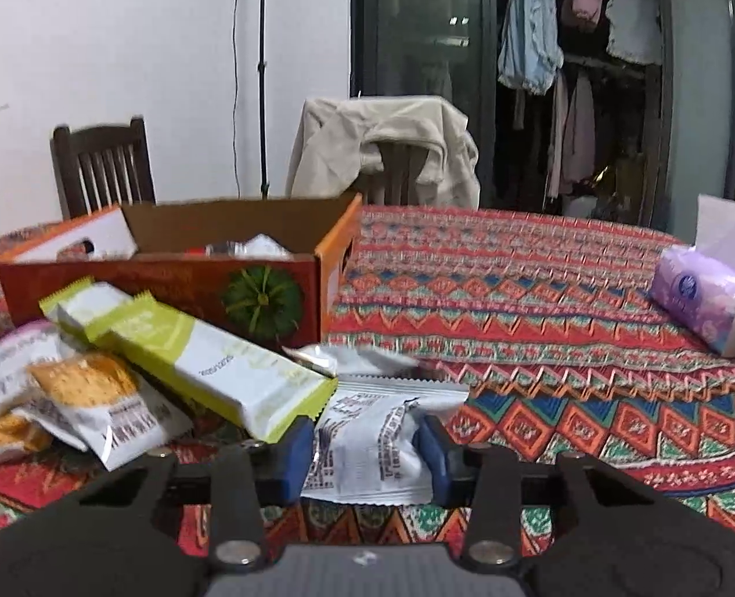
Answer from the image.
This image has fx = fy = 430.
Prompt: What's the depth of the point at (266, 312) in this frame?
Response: 284 mm

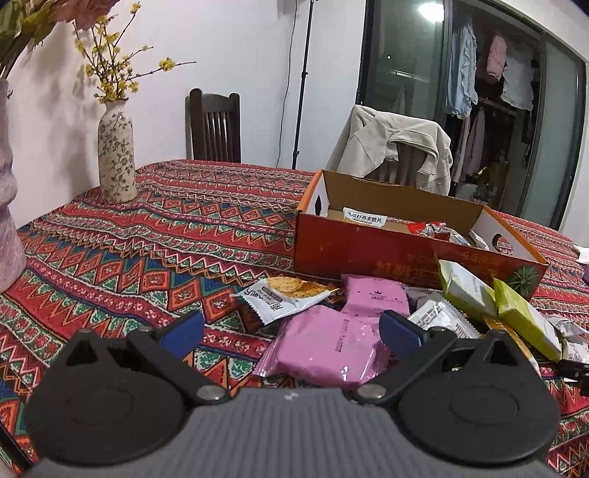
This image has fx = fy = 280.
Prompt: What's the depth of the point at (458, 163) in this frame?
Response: 2706 mm

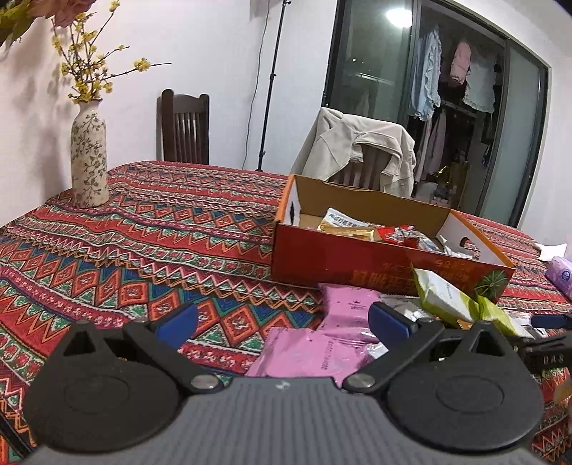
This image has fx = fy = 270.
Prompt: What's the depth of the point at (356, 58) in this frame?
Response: 1692 mm

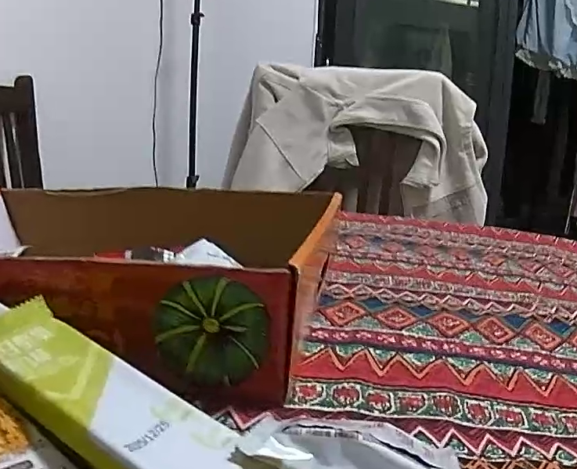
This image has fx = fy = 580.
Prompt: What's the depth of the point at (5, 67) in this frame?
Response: 1192 mm

